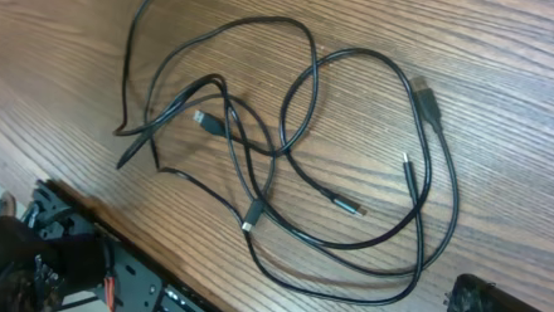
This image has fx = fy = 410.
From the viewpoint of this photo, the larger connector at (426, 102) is 0.345 metres away.
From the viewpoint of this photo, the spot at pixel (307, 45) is 0.393 metres away.
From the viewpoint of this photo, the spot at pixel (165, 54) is 0.466 metres away.
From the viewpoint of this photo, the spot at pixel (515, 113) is 0.321 metres away.
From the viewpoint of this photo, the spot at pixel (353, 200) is 0.371 metres away.
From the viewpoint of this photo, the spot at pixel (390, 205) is 0.357 metres away.
